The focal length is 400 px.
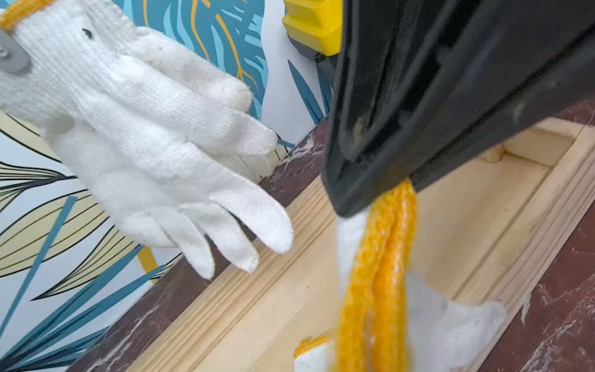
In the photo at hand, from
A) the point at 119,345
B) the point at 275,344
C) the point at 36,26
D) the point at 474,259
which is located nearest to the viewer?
the point at 36,26

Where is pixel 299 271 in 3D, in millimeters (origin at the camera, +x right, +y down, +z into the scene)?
(7, 85, 446)

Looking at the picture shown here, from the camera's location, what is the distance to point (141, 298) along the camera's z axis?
0.60 m

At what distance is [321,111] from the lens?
0.69 m

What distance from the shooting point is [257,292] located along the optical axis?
0.45m

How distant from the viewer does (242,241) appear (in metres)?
0.32

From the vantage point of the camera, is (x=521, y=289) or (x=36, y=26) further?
(x=521, y=289)

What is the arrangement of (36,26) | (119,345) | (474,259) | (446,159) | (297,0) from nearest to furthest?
1. (446,159)
2. (36,26)
3. (474,259)
4. (297,0)
5. (119,345)

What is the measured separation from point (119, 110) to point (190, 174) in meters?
0.06

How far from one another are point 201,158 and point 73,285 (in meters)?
0.41

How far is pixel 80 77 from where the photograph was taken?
0.26 metres

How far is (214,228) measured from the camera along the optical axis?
0.31 metres

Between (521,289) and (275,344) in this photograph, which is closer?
(521,289)

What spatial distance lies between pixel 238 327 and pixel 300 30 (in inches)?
12.99

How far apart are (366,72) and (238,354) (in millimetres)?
387

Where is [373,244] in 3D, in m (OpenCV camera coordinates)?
(0.017, 0.012, 0.088)

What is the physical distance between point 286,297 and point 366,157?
14.41 inches

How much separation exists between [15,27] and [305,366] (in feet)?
0.99

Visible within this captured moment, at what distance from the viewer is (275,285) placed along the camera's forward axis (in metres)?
0.45

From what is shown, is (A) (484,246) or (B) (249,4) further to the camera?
(B) (249,4)

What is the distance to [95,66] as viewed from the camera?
10.18 inches

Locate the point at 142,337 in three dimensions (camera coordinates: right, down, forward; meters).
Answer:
(-0.179, 0.170, 0.543)

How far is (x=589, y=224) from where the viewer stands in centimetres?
29.3
